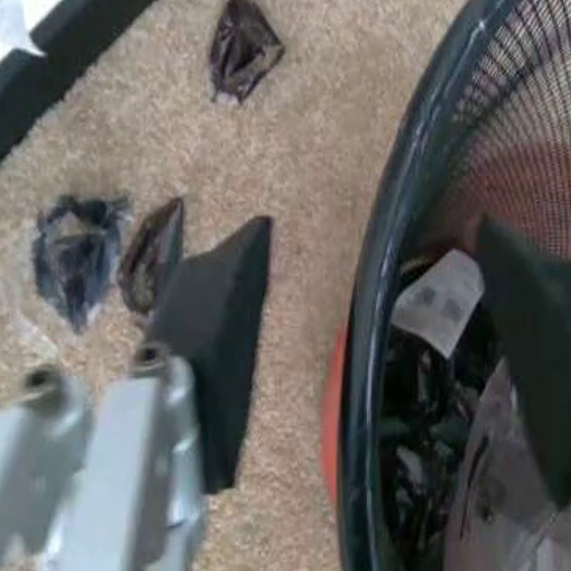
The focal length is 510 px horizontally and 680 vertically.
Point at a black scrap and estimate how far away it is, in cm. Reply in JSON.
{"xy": [247, 49], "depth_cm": 37.9}
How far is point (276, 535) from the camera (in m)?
0.33
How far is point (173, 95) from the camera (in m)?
0.37
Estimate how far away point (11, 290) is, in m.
0.33
